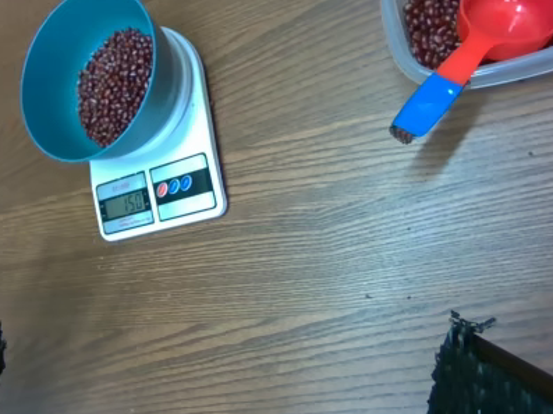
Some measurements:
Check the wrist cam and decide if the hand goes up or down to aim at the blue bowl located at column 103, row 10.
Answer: up
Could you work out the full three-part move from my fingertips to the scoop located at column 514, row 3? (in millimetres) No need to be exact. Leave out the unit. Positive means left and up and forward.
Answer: (-208, 56, 276)
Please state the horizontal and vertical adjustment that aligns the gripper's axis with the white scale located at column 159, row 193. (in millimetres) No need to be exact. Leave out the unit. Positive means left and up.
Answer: (66, -128)
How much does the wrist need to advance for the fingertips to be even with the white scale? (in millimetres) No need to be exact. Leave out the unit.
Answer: 344
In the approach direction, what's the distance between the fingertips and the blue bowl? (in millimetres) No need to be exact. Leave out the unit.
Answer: 407
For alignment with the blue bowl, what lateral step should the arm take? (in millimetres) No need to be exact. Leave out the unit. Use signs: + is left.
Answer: 120
